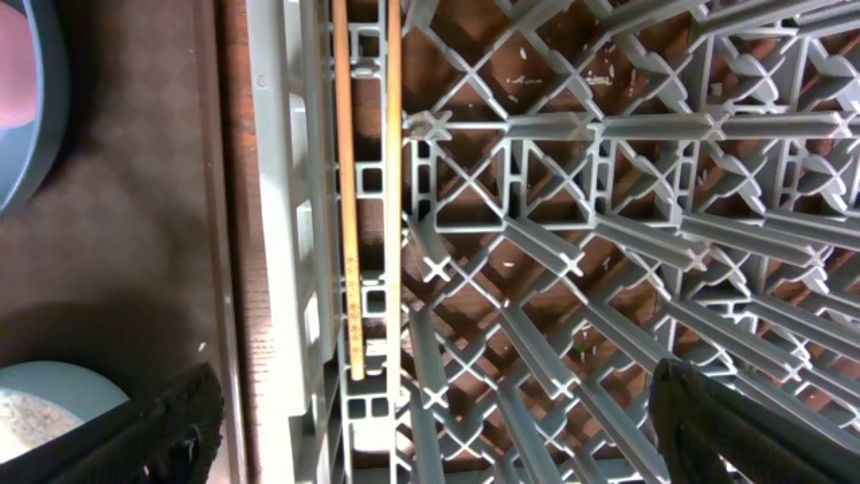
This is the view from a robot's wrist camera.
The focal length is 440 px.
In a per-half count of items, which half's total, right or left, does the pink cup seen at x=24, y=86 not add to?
right
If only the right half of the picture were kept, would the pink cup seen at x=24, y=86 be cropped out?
yes
